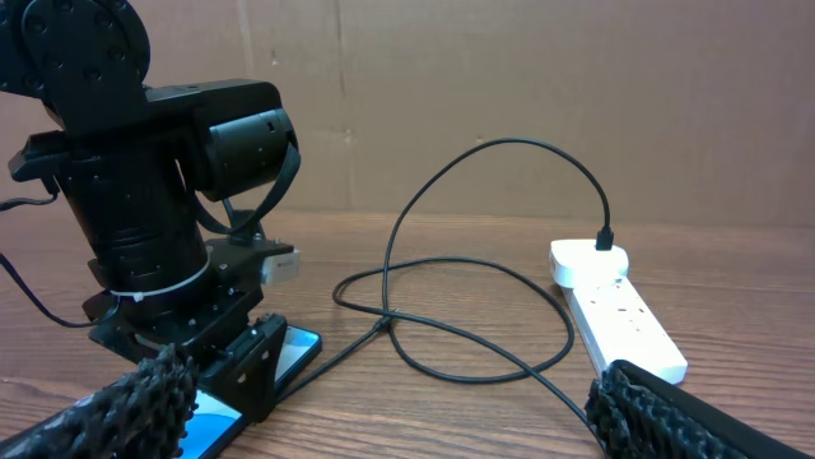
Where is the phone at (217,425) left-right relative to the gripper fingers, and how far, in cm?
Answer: left 13 centimeters
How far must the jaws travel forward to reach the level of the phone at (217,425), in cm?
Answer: approximately 13 centimeters
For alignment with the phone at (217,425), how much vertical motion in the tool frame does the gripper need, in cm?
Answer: down 18 centimeters
